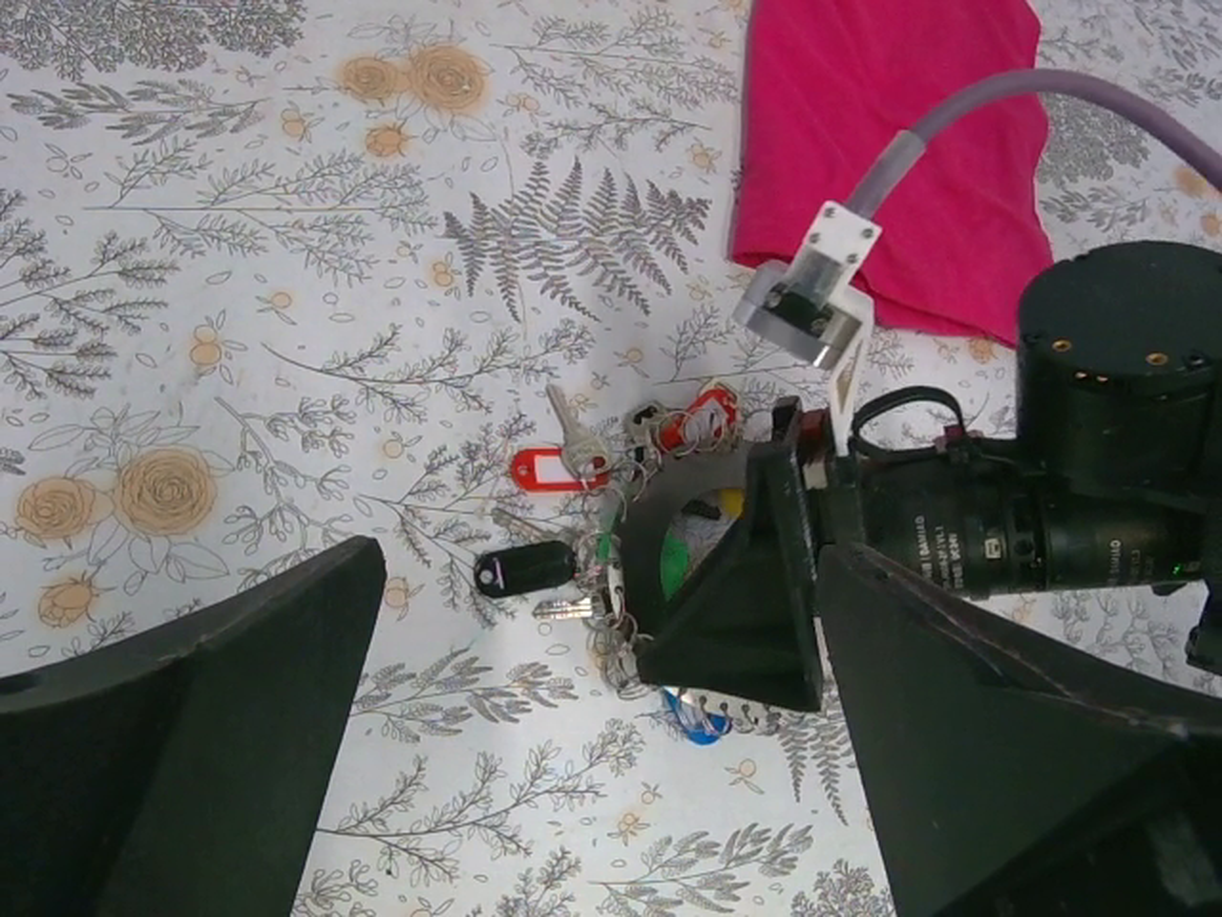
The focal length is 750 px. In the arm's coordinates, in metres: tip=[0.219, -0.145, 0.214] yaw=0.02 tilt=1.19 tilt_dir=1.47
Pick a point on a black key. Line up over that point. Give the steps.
Black key: pixel (516, 572)
Going straight down, the gripper lands at: (469, 634)
Error right in the image ≈ 0.020 m
Error up in the image ≈ 0.030 m
Image right, in the arm's axes = (cos(yaw), sin(yaw)) = (cos(0.02), sin(0.02)) = (1.000, 0.020)
Image up, in the arm's axes = (-sin(yaw), cos(yaw)) = (-0.020, 1.000)
Move = error right · image right + error up · image up = 0.020 · (1.000, 0.020) + 0.030 · (-0.020, 1.000) = (0.019, 0.030) m
Goal = tip + move = (0.219, -0.145) + (0.019, 0.030) = (0.238, -0.115) m
Distance to move = √(0.019² + 0.030²) = 0.036 m
Already lined up (within 0.02 m)? 0.036 ≥ 0.02, so no
